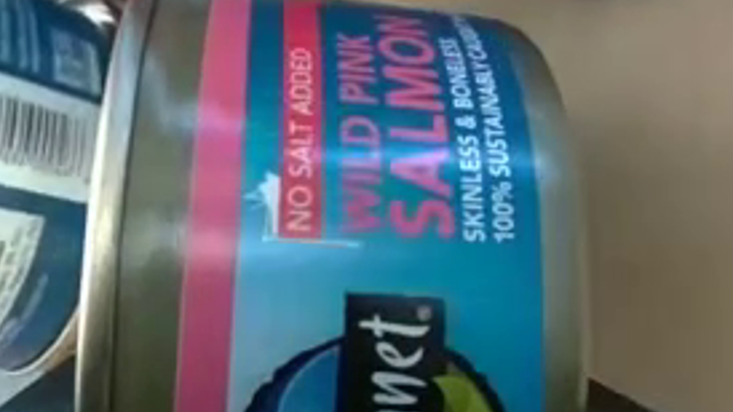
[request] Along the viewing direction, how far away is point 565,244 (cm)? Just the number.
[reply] 8.2
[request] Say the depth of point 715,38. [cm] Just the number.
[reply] 12.3
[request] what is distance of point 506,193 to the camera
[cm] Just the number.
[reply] 8.0
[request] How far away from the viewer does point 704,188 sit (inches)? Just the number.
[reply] 4.7
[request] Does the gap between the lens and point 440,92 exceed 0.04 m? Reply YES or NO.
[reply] YES.
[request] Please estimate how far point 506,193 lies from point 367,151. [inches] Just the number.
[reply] 0.5
